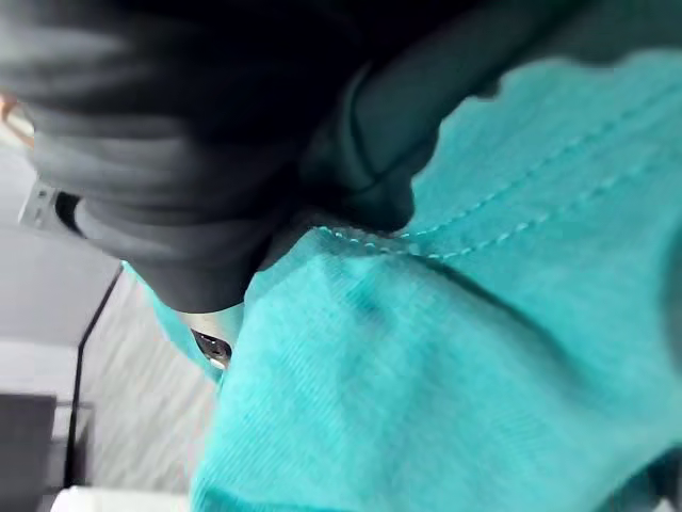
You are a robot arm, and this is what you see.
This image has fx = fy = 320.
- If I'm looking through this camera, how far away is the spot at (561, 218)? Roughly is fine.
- approx. 48 mm
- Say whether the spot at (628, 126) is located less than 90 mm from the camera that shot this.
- yes
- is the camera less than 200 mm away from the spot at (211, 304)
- yes
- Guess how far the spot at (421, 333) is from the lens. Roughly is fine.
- approx. 54 mm
